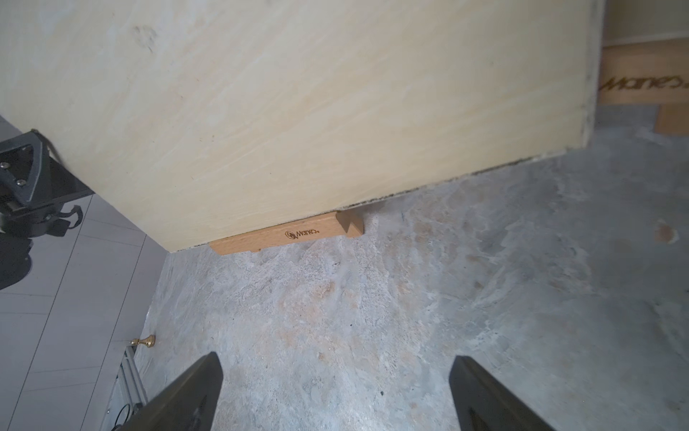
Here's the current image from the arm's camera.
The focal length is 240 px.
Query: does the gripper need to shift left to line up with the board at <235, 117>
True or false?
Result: True.
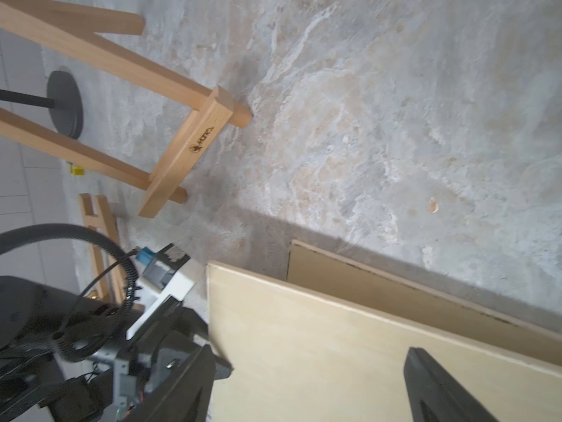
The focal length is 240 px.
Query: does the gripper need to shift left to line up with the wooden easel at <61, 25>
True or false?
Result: True.
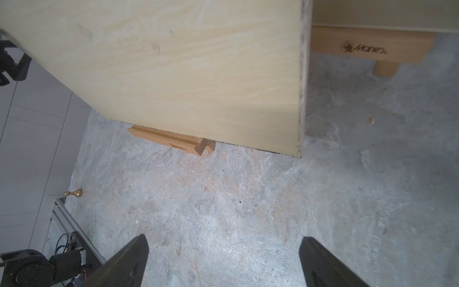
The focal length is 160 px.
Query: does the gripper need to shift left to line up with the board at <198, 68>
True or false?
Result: True.
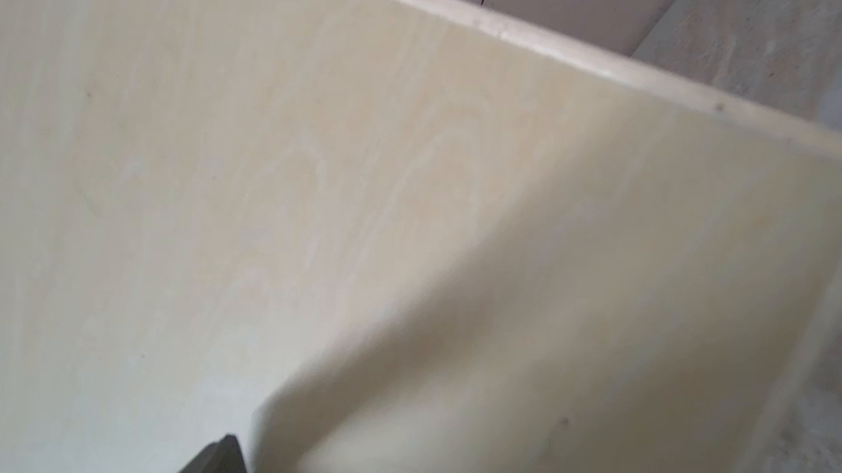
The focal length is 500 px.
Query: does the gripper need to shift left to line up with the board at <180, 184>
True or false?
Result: True.
